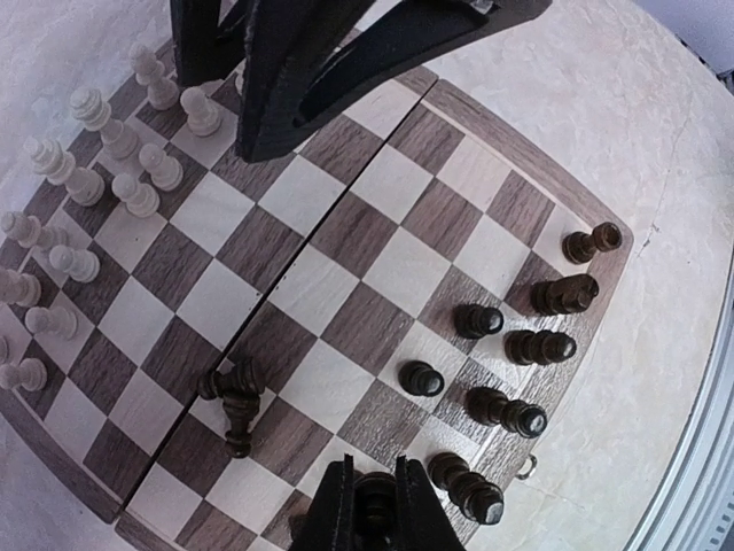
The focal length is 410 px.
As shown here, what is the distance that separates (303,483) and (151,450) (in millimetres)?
70

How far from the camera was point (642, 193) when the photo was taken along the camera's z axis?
0.764ft

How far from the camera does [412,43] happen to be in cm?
7.3

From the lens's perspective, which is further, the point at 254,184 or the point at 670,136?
the point at 670,136

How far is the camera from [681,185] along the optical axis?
0.240m

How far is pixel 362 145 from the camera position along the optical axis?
7.35 inches

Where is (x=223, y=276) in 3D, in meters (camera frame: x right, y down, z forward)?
(-0.064, 0.000, 0.170)

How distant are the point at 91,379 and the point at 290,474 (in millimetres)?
103

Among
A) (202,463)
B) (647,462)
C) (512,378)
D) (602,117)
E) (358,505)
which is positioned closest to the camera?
(358,505)

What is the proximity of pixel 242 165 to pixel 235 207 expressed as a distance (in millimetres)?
21

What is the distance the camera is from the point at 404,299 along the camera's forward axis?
0.177 metres

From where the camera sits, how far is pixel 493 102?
0.229 meters

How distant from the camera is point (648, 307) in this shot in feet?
0.720

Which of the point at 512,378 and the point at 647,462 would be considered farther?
the point at 647,462

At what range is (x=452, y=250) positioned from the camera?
0.183m

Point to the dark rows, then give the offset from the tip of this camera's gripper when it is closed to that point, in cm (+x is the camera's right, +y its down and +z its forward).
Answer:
[522,344], offset (6.6, -2.1, 7.3)

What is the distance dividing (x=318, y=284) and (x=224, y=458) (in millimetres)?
88

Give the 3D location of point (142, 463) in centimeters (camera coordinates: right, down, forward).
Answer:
(-10.3, 8.5, 15.2)
